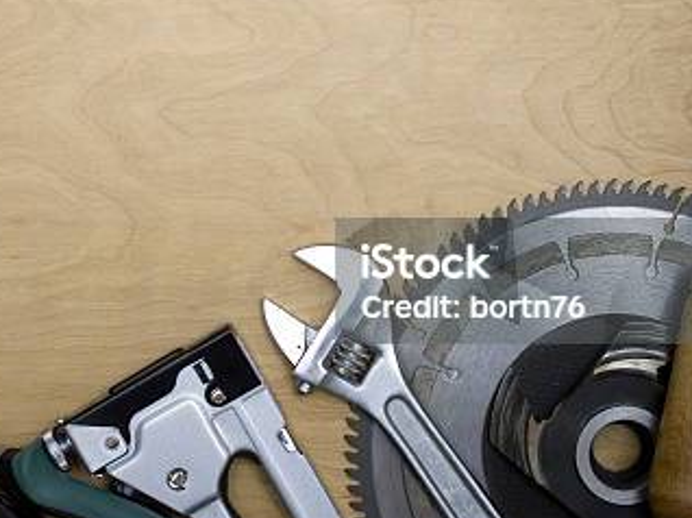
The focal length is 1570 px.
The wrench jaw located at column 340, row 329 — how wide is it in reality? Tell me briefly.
About 2.2 inches.
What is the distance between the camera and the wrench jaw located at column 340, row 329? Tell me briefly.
28.3 inches.
